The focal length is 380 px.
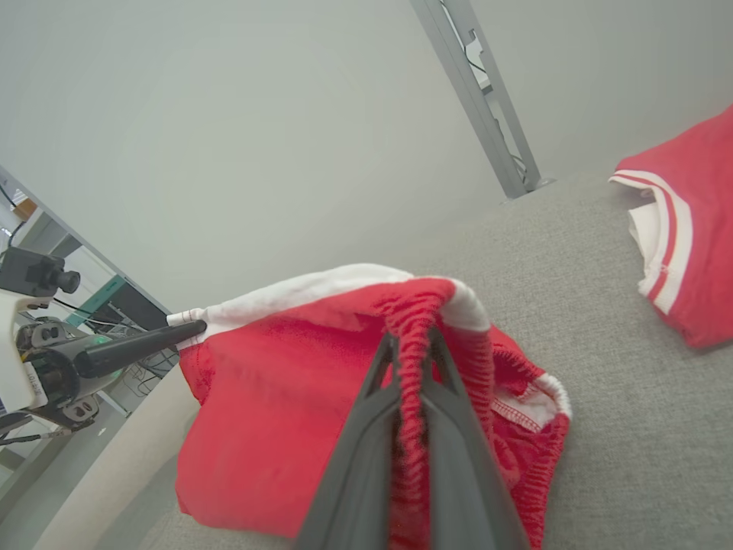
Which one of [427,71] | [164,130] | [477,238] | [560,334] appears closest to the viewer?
[560,334]

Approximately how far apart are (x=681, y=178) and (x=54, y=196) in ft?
3.848

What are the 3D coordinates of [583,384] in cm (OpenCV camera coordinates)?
(10.3, 5.2, 16.6)

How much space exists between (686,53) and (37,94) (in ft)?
3.741

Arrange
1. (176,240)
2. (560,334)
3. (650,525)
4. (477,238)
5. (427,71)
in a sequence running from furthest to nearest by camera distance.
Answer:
(176,240) > (427,71) > (477,238) > (560,334) > (650,525)

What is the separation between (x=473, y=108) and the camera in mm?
587

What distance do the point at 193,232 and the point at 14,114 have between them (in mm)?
422

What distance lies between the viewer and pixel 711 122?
0.214m

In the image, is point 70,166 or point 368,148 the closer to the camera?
point 368,148

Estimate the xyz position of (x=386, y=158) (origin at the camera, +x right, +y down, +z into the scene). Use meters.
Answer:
(0.037, -0.210, 0.672)

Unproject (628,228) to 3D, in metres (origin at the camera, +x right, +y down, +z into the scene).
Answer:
(0.172, -0.031, 0.227)

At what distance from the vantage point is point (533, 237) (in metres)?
0.287

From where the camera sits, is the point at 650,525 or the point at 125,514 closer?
the point at 650,525

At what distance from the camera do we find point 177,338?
31.6 centimetres

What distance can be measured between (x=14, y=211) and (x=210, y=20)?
0.920m

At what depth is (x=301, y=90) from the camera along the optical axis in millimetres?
644

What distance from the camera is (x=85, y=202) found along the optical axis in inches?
35.85

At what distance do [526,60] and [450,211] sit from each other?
27.3 cm

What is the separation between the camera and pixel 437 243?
401 millimetres

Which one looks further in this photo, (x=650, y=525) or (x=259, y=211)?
(x=259, y=211)

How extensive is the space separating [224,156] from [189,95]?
0.117 meters

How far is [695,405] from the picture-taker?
0.430ft

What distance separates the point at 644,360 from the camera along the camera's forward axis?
6.15 inches
